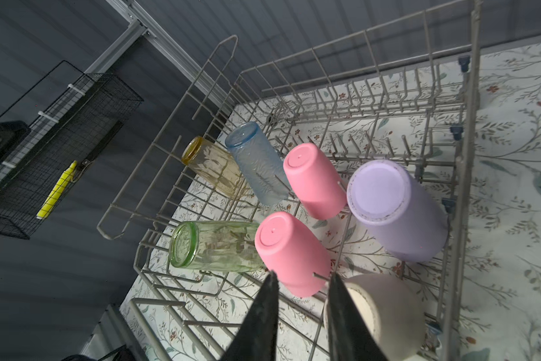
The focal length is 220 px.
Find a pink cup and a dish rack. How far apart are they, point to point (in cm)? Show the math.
Pink cup: pixel (291, 250), depth: about 26.1 cm
Dish rack: pixel (328, 100), depth: about 58.3 cm
Offset across the image: about 25.6 cm
Depth offset = 58.3 - 26.1 = 32.2 cm
Total distance = sqrt(offset across the image^2 + depth offset^2) = sqrt(25.6^2 + 32.2^2) = 41.1 cm
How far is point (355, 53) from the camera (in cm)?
55.5
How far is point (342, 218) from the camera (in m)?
0.398
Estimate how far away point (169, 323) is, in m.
0.489
